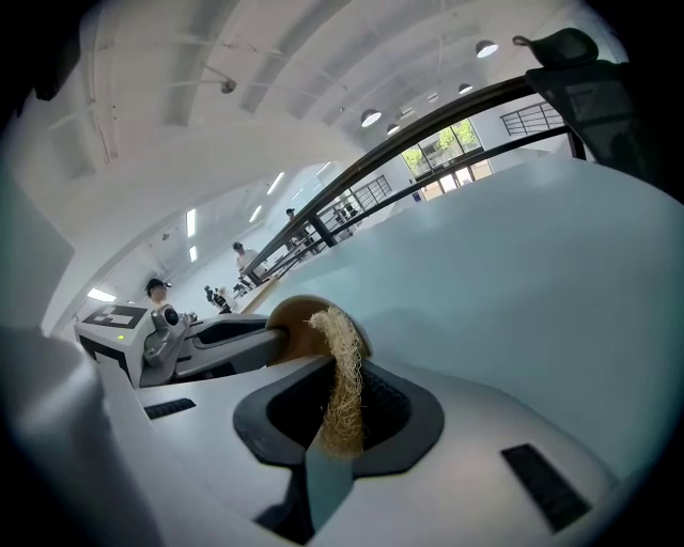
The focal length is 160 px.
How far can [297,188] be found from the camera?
18.057 ft

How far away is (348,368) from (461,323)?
0.119 metres

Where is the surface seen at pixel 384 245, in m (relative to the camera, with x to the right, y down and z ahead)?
(0.107, -0.080, 0.415)

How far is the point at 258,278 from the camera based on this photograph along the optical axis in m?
1.957

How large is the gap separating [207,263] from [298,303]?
6.575 meters

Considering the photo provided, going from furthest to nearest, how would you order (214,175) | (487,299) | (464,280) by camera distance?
(214,175) > (464,280) > (487,299)

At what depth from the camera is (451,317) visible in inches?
5.69

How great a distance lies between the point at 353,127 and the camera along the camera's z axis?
4.423 meters

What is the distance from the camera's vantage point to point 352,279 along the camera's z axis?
1.209 feet

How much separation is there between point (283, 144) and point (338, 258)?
4.035m

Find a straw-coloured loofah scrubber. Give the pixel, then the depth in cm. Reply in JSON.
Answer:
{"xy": [345, 374], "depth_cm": 9.0}

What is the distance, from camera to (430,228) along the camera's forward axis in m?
0.329

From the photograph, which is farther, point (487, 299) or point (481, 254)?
point (481, 254)

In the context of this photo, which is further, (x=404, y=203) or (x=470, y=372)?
(x=404, y=203)

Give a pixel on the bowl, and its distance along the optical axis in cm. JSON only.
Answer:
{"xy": [291, 327], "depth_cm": 14.7}

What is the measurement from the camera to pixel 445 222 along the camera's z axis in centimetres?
30.7

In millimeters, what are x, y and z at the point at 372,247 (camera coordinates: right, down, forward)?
(82, -81, 454)

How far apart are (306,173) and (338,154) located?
1.309 m

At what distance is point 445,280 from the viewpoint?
0.622 feet
